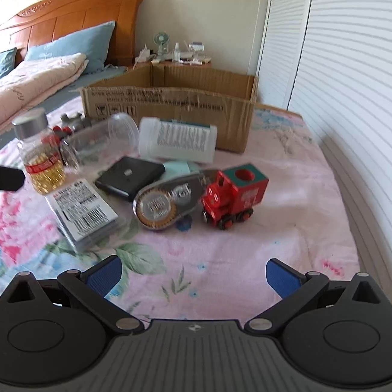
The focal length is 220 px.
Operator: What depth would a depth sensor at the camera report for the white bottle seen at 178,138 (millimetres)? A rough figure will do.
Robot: 230 millimetres
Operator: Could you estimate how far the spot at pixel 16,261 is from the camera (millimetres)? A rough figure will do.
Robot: 151 millimetres
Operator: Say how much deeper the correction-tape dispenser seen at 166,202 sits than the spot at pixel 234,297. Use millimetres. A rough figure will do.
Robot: 44 millimetres
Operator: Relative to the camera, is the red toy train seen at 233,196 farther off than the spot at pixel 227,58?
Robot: nope
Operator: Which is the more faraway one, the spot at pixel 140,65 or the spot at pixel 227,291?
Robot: the spot at pixel 140,65
